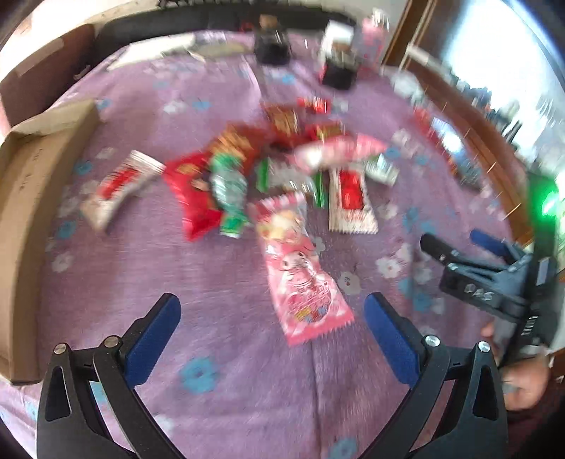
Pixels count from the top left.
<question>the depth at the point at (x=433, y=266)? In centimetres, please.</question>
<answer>16.9 cm.</answer>
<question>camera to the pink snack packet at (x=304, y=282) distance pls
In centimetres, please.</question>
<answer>12.6 cm.</answer>
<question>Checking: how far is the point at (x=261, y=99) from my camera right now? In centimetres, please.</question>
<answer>23.8 cm.</answer>
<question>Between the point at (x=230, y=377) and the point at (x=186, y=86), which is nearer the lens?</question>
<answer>The point at (x=230, y=377).</answer>
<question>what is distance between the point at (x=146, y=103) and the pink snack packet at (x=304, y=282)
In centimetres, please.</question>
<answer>28.2 cm.</answer>
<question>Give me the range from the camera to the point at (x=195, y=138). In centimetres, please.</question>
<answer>19.2 cm.</answer>
